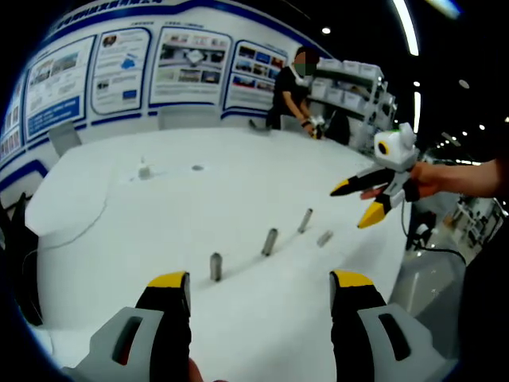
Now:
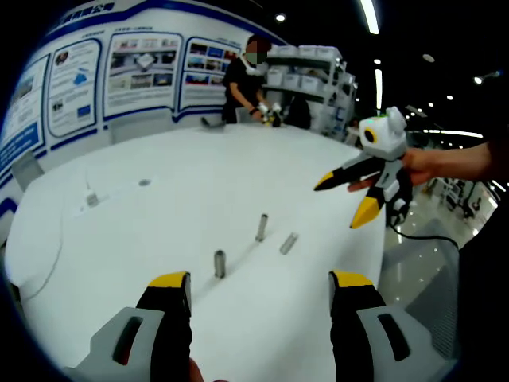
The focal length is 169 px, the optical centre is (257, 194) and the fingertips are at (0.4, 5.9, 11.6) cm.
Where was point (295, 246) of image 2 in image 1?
[328, 241]
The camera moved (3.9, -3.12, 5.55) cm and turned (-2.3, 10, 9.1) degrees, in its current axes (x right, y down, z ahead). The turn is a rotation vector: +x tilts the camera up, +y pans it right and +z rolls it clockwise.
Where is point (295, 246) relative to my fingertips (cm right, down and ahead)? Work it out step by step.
In image 1: (328, 241)
Lens distortion: small
With the camera's turn undone = (328, 241) rotated by (2.3, -10, -9.1) degrees = (300, 223)
Parallax in y = 223 - 246 = -23 px
Pixels from centre = 223 - 194 = 29 px
Depth = (focal length * move down - pixels from centre * move ahead) / parallax = (169 * (-3.12) - 29 * 5.55) / (-23) = (-527.28 - 160.95) / (-23) = -688.23 / (-23) = 29.9 cm
Right of the camera ~ 7.1 cm
Down from the camera ~ 9.6 cm
From the fingertips = (right, down, depth) - fingertips = (7.1, 9.6, 29.9) - (0.4, 5.9, 11.6) = (6.7, 3.7, 18.3) cm
Would closing now pinch that exact spot? no
